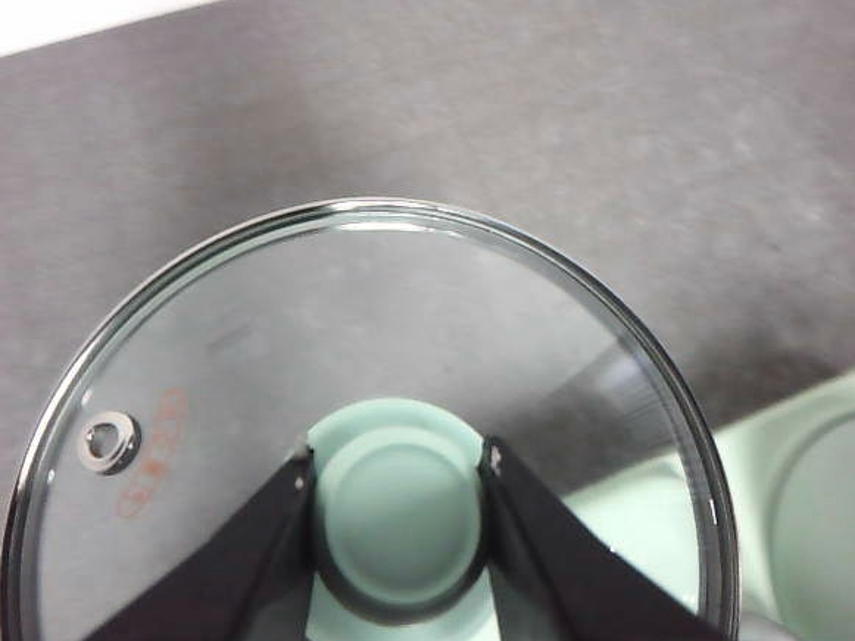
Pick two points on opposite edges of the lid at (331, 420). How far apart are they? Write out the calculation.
Real span ≈ 14.6 cm
Edge pixels: (37, 428), (696, 411)
Span in the image = √((696 - 37)² + (428 - 411)²) = 659 px
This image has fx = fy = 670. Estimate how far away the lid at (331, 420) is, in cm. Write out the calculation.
Distance = focal length × real span / span in the image = 670 × 14.6 / 659 = 14.8 cm
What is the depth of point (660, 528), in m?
0.237
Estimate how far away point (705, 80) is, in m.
0.458
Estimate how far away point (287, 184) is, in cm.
40.8
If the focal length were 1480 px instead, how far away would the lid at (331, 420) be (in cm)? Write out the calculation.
Distance = focal length × real span / span in the image = 1480 × 14.6 / 659 = 32.8 cm
